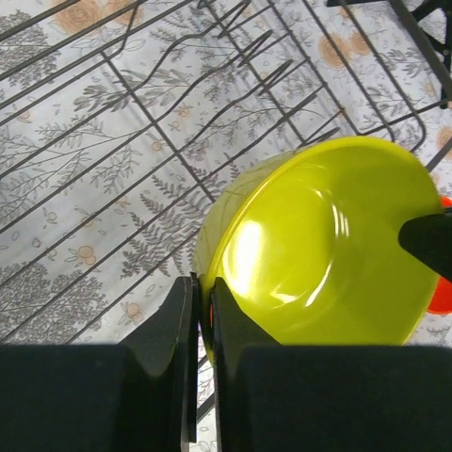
Which way must you shift to be aligned with the yellow-green bowl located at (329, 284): left or right?
Hmm, right.
What's the along-axis gap between the gripper tips and the yellow-green bowl?
About 0.026 m along the axis.
